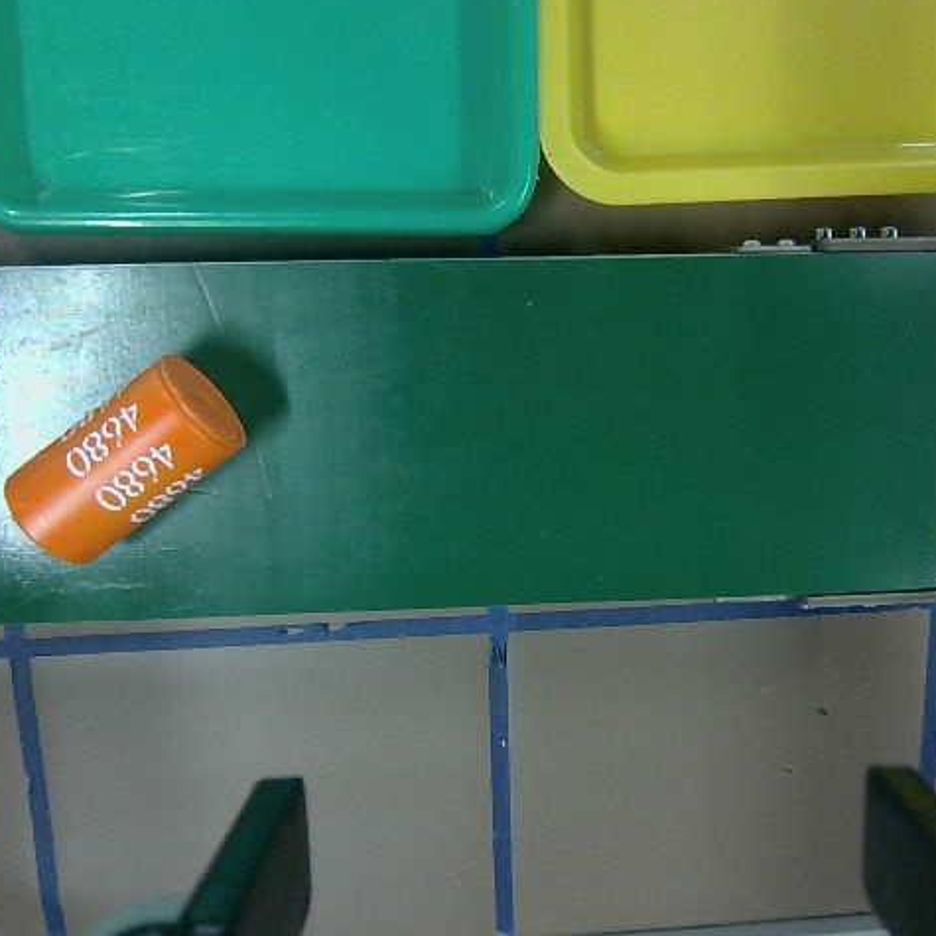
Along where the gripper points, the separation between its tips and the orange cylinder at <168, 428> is 0.196 meters.
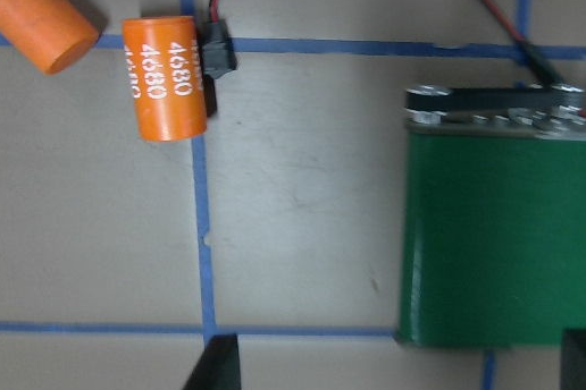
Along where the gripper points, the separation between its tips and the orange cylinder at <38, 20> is 0.190 meters.
